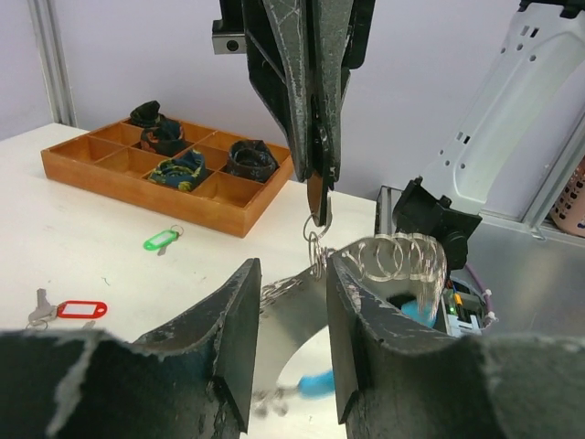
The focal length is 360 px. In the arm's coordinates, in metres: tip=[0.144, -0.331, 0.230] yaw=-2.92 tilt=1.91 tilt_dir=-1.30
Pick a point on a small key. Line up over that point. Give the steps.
Small key: at (317, 204)
Going straight down, the gripper lands: below the image
Offset right in the image ≈ 0.007 m
Offset up in the image ≈ 0.009 m
Image right, in the arm's axes = (cos(yaw), sin(yaw)) = (cos(-2.92), sin(-2.92)) = (-0.976, -0.220)
Image up, in the arm's axes = (-sin(yaw), cos(yaw)) = (0.220, -0.976)
Move = offset right × image right + offset up × image up = 0.007 × (-0.976, -0.220) + 0.009 × (0.220, -0.976) = (-0.005, -0.010) m
Goal = tip + move = (0.144, -0.331) + (-0.005, -0.010) = (0.139, -0.341) m
Distance to move = √((-0.005)² + (-0.010)²) = 0.011 m
Lined up already (within 0.02 m)? 0.011 < 0.02, so yes
